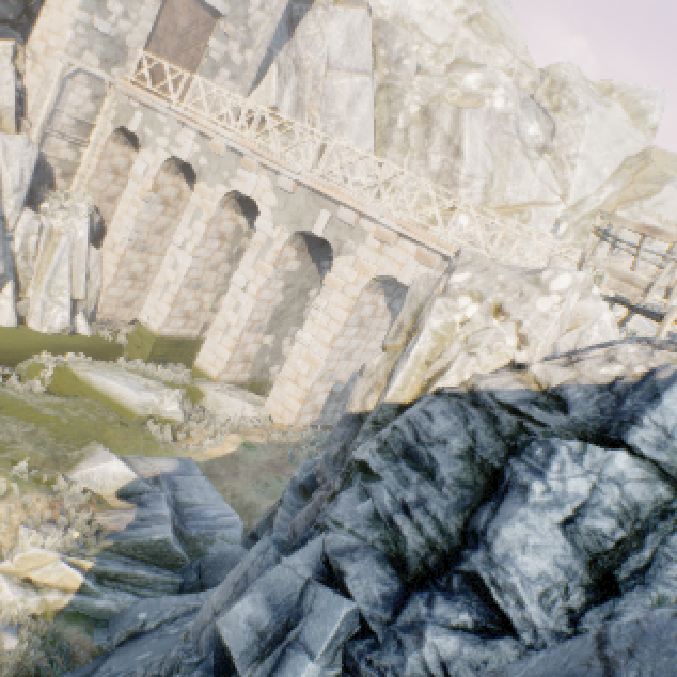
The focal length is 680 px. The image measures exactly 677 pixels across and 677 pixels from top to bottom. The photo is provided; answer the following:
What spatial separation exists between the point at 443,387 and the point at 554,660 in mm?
3443

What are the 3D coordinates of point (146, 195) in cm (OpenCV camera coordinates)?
(-669, -496, 2306)

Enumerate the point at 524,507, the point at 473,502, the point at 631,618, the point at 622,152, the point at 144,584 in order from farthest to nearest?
the point at 622,152
the point at 144,584
the point at 473,502
the point at 524,507
the point at 631,618

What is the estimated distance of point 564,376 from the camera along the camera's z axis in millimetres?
6832

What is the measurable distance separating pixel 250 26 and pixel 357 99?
7.63 metres

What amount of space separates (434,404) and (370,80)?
99.0 feet

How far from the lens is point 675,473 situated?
565cm

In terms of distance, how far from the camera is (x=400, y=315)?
31.6ft

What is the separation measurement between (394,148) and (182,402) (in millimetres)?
21566

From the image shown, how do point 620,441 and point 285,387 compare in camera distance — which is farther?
point 285,387

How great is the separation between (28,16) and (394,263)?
1519 centimetres

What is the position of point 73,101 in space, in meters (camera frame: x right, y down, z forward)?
(-9.28, -8.28, 23.04)

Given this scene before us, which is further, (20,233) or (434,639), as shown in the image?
(20,233)

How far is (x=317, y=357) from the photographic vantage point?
19.6 m

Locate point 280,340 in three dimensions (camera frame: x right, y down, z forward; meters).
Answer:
(-2.02, 0.06, 23.07)

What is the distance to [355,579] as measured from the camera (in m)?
5.75

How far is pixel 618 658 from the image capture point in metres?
3.99

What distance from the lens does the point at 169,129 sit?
22.8 metres

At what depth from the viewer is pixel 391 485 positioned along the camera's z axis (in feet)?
21.1

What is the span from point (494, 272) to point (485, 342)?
1.27m

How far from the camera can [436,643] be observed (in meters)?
5.05

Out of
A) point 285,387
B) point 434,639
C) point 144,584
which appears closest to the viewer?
point 434,639

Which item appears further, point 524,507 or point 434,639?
point 524,507
